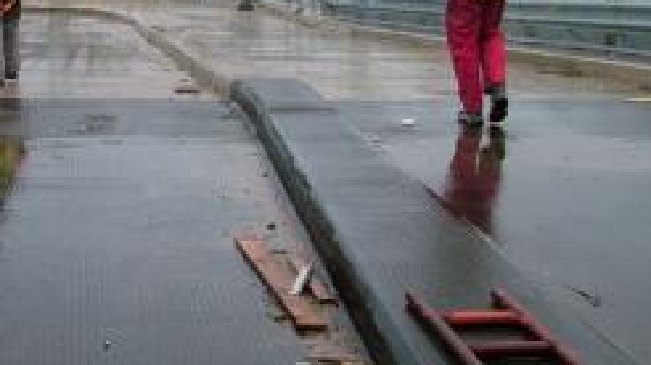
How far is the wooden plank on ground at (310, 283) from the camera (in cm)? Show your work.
Edges: (290, 292), (335, 293)
Real size: about 16.9 cm
Size in the image = sqrt((335 - 290)^2 + (293 - 292)^2) = 45 px
Focal length: about 1280 px
Depth = focal length * real size / size in the image = 1280 * 16.9 / 45 = 480.7 cm
